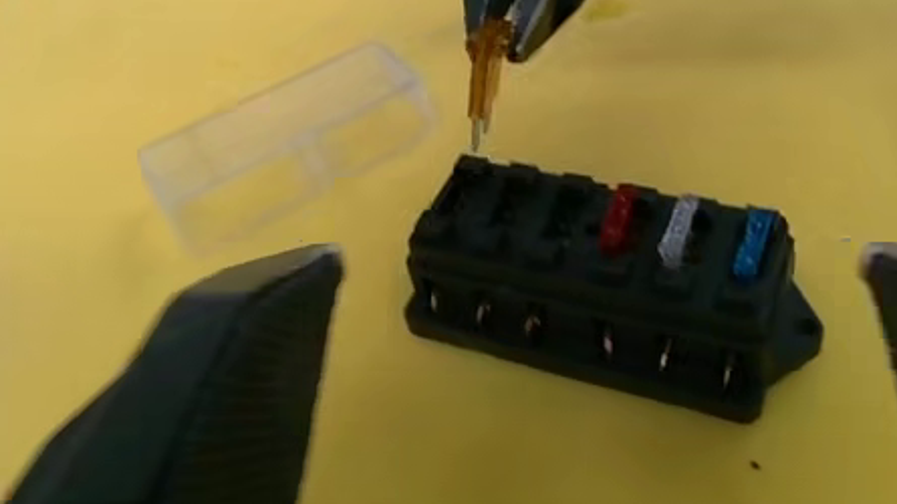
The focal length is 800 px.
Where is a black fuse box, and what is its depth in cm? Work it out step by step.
Pixel: (539, 269)
Edges: (415, 227), (821, 333)
Span in the image = sqrt((821 - 415)^2 + (333 - 227)^2) = 420 px
Physical span ≈ 9.8 cm
Distance = focal length * physical span / span in the image = 800 * 9.8 / 420 = 18.7 cm
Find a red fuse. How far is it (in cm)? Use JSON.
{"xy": [615, 230], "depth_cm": 17.8}
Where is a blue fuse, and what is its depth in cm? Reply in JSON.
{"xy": [750, 255], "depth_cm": 17.0}
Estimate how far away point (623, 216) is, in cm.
18.0
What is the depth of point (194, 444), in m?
0.06
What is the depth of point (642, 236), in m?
0.18
